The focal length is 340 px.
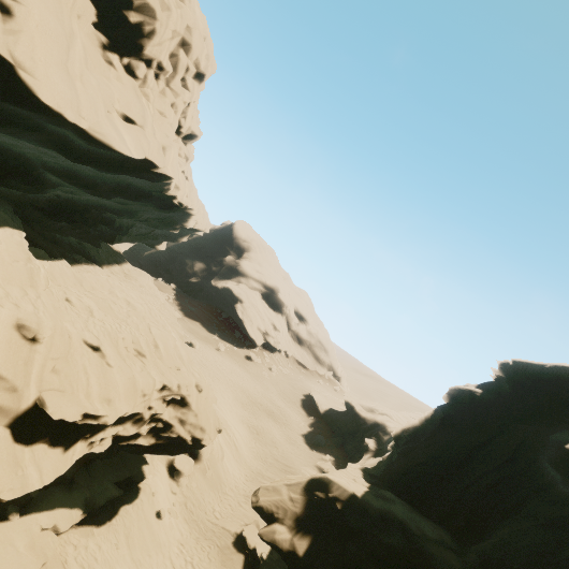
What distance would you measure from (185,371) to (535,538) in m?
15.5

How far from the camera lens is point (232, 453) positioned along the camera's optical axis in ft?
91.0

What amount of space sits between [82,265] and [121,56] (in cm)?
1538

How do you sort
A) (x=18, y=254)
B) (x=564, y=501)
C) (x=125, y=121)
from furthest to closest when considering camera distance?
(x=564, y=501) > (x=18, y=254) > (x=125, y=121)

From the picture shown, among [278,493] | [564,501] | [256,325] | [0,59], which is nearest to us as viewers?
[0,59]

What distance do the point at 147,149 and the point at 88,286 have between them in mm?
10009

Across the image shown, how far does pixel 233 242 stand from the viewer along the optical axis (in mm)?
76674

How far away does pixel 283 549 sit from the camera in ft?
45.5

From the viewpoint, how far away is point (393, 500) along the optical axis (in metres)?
16.1

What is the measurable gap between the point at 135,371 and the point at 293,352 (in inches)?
2103

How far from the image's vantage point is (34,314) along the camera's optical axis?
10.5 m

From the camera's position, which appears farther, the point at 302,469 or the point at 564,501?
the point at 302,469

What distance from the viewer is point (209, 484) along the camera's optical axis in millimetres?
22484

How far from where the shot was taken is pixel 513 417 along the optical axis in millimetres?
17357

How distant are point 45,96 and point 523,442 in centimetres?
2135

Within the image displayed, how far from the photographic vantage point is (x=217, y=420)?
19.1 metres

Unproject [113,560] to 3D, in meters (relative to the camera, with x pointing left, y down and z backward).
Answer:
(7.09, 11.44, -13.29)

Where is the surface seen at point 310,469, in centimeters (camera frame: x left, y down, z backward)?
(-242, 1762, -3171)

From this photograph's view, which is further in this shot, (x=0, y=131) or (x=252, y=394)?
(x=252, y=394)

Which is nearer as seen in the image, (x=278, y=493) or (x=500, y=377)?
(x=278, y=493)

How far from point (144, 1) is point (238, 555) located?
25.9 m

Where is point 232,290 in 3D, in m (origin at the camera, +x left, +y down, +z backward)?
(9.47, 1.25, -61.13)

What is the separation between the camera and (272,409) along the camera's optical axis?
136ft
